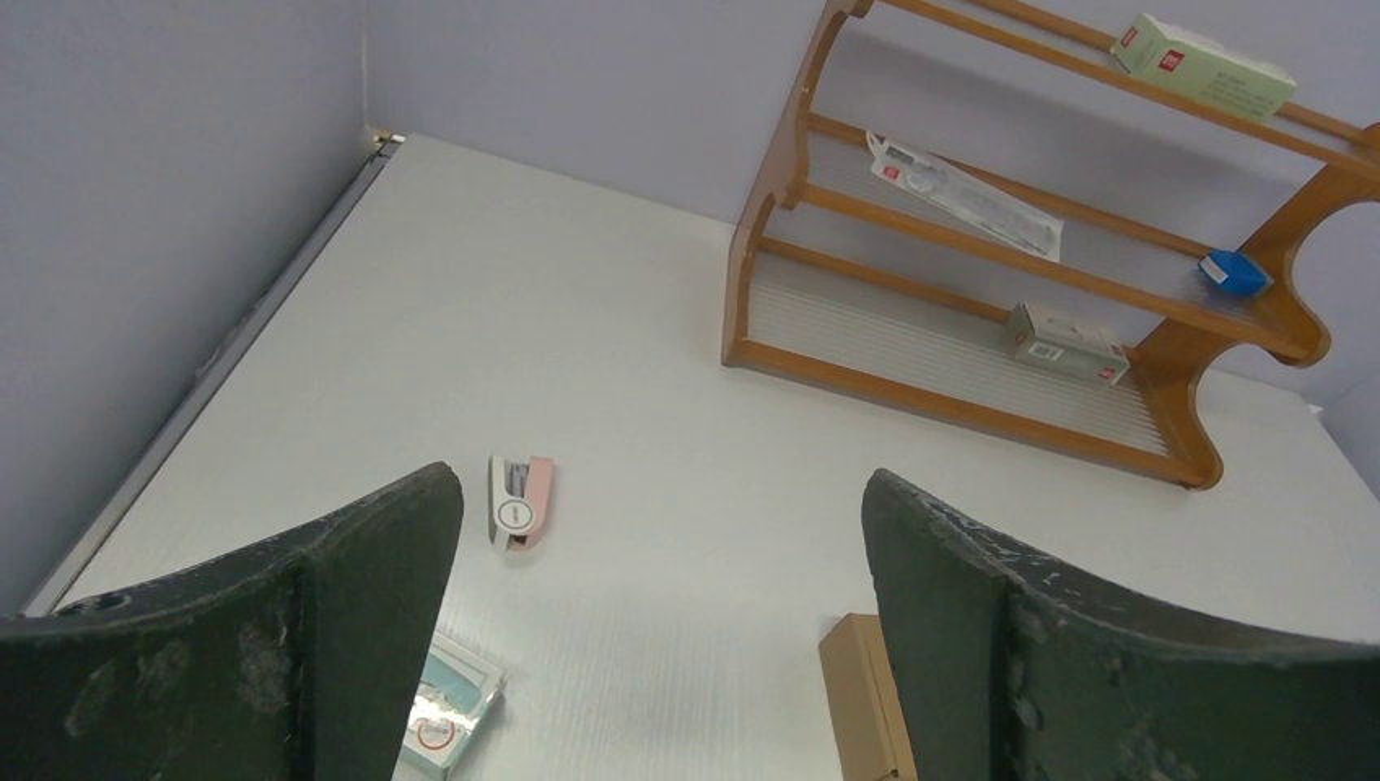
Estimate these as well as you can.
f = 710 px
How far does the camera sit from the box @ (x=1166, y=56)?
19.5 inches.
wondering how long the box @ (x=1166, y=56) is
4.9 inches.
